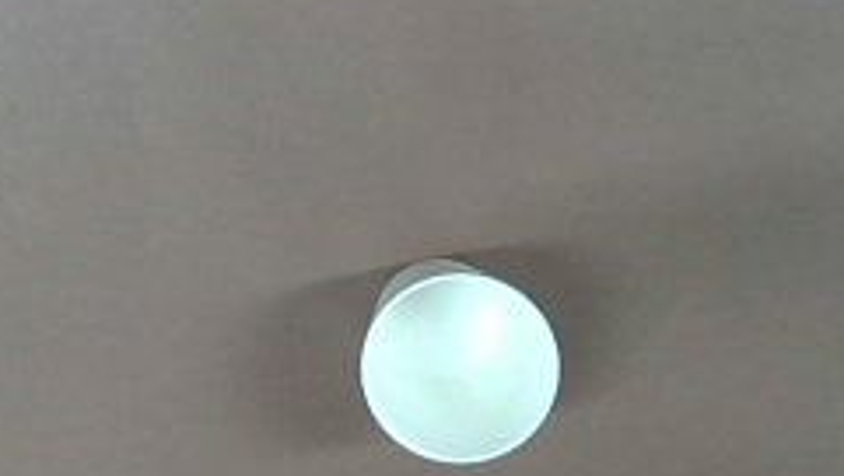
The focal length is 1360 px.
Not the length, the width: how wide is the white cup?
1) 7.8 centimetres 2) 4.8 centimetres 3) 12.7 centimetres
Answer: 1
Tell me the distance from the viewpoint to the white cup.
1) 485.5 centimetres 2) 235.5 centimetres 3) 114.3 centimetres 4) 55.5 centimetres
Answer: 4
